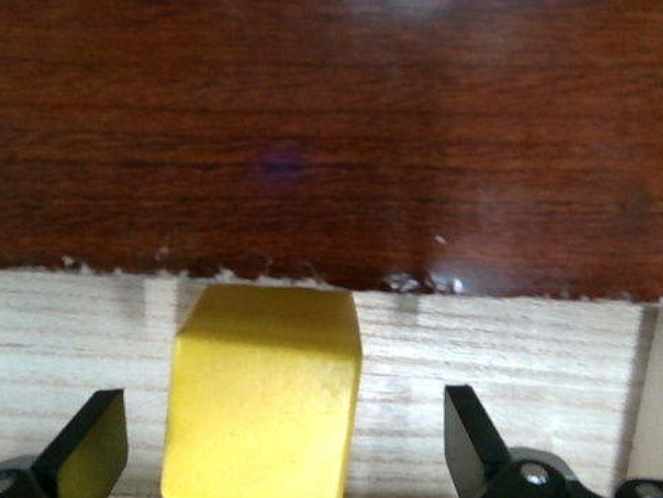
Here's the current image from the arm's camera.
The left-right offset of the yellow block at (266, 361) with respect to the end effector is 0.3 centimeters left.
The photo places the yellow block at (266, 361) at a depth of 13.8 centimeters.
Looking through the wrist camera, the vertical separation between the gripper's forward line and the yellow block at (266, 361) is 2.1 centimeters up.
